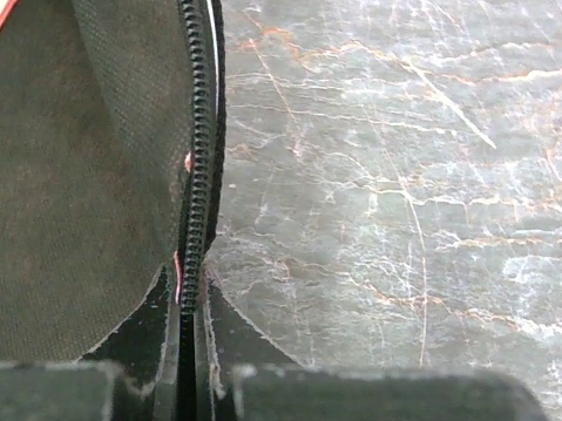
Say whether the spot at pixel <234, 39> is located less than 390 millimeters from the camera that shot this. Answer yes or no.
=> Yes.
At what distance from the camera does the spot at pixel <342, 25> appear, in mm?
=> Roughly 309 millimeters.
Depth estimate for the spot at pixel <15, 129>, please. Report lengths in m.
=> Roughly 0.205 meters.
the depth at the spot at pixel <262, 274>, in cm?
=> Roughly 23.6 centimeters.
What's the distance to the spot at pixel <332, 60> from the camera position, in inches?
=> Roughly 11.7 inches.
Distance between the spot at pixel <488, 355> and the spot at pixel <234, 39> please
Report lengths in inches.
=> Roughly 8.2 inches.
